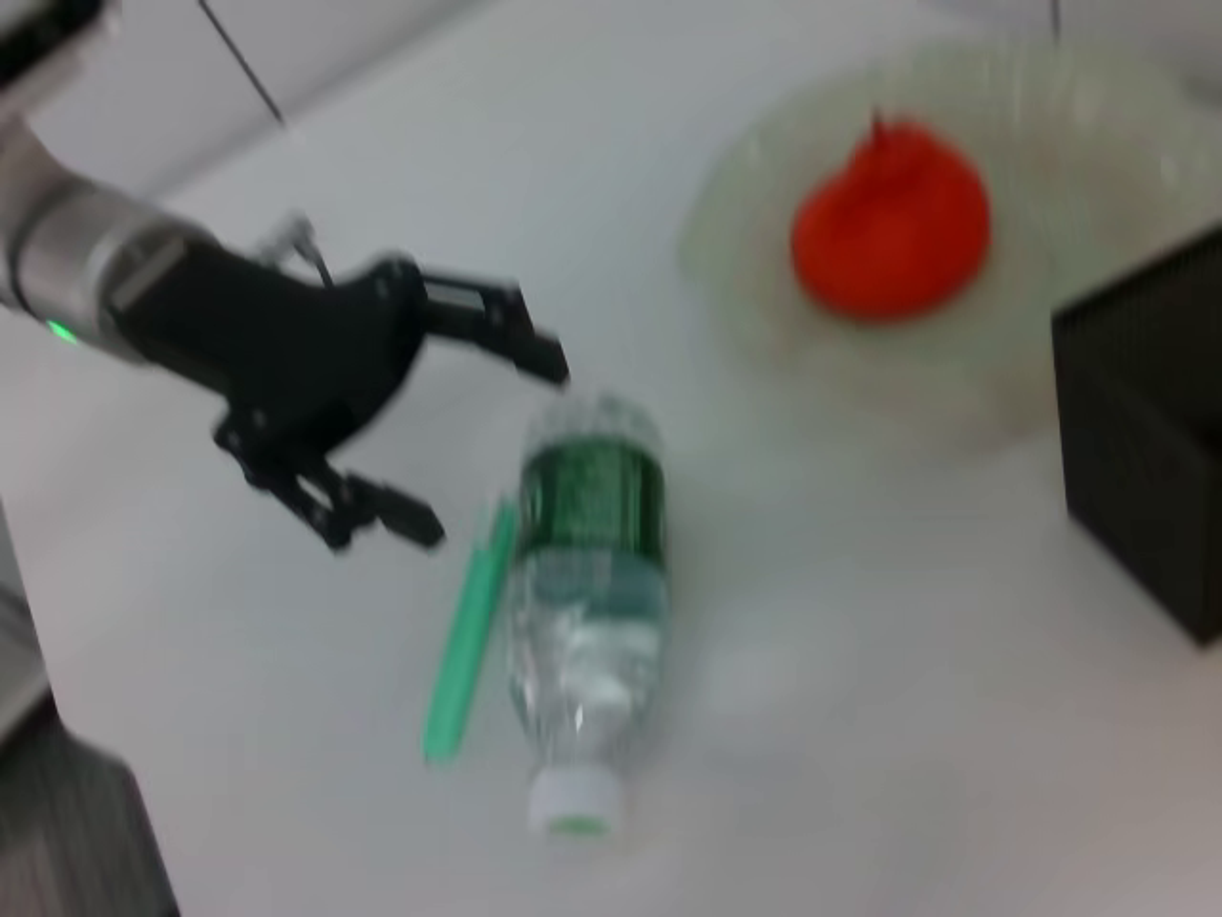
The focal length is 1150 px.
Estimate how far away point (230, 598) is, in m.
0.546
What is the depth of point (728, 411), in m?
0.515
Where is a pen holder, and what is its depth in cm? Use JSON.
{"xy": [1138, 344], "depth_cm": 34.7}
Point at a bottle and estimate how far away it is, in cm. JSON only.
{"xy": [587, 602], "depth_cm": 40.7}
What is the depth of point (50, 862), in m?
1.592
